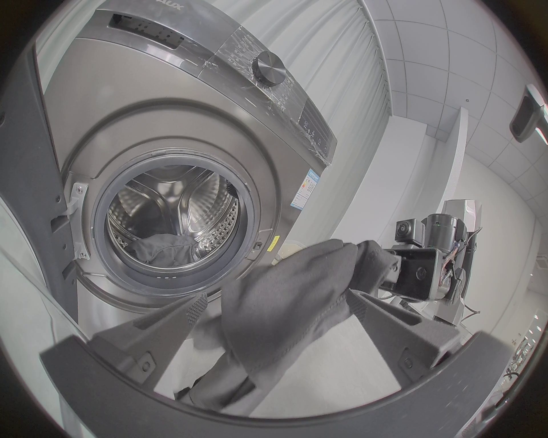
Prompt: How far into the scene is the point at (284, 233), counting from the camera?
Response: 43.2 centimetres

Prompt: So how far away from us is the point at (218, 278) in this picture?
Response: 35.8 centimetres

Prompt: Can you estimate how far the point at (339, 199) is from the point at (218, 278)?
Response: 199.9 centimetres

